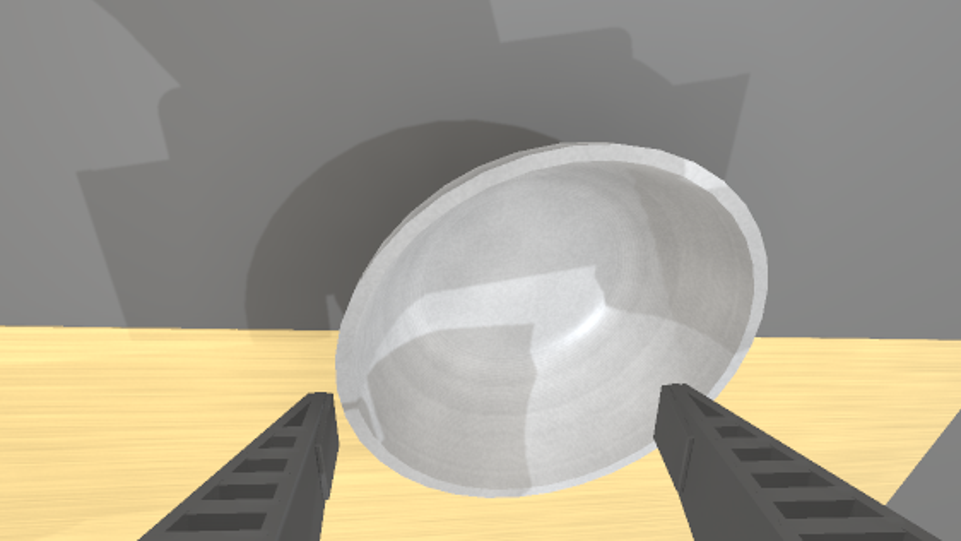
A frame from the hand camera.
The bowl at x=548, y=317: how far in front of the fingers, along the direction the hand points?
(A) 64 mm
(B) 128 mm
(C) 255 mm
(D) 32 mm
D
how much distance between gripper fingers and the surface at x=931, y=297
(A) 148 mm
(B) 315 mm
A
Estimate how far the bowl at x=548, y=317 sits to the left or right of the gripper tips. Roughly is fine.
16 mm right
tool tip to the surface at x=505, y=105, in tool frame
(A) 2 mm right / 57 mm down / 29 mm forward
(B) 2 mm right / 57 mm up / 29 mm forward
B
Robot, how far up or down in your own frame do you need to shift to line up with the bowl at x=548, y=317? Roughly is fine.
3 mm up
